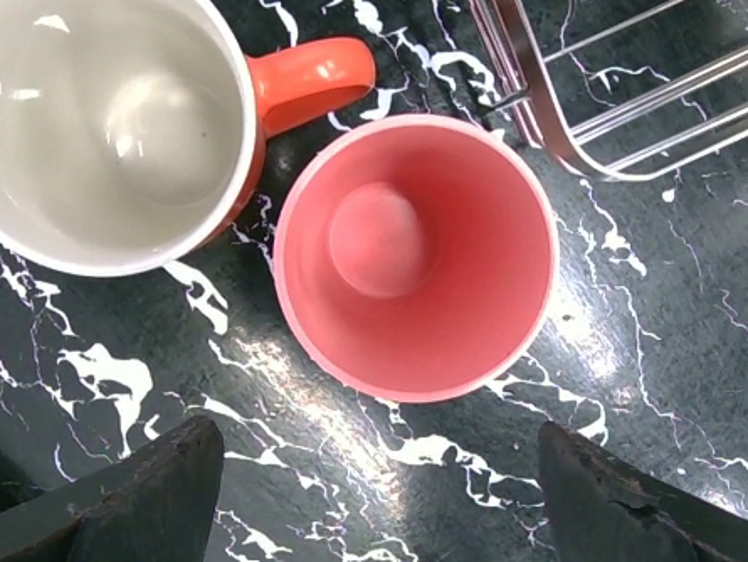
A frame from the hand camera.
Operator: If you set aside whichever of the smooth round salmon-pink cup and the handle is farther from the camera, is the handle what remains?
Robot: yes
Operator: In a top-to-bottom list of what's in the photo, would the handle be placed ahead of the smooth round salmon-pink cup?
Robot: yes
Operator: Which wording, farther from or closer to, turns 'the handle is ___ the lens than the smooth round salmon-pink cup' into an incorrect statement?
Robot: farther from
